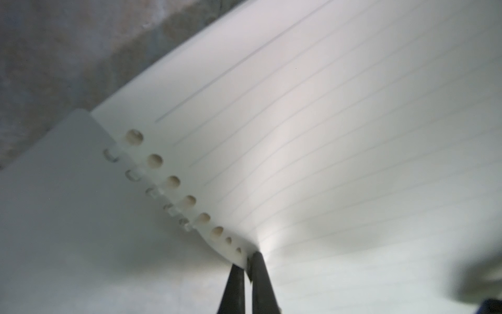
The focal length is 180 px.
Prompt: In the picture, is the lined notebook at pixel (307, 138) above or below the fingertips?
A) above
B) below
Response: A) above

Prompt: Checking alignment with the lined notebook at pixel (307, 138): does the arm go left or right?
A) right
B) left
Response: A) right

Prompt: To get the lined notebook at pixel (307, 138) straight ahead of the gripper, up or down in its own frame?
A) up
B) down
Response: A) up

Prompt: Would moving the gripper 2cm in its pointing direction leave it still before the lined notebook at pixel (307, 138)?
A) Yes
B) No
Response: B) No

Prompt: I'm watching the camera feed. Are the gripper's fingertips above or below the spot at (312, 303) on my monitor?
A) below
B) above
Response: B) above

